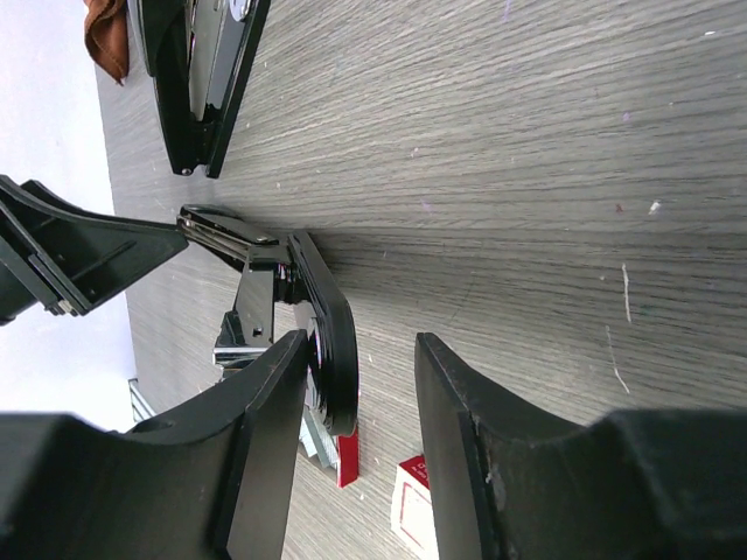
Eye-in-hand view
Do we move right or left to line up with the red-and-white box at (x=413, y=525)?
Right.
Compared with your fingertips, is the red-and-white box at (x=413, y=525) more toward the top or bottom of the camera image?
Bottom.
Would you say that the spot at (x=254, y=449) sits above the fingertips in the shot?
No.
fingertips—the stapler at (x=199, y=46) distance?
approx 22.1 cm
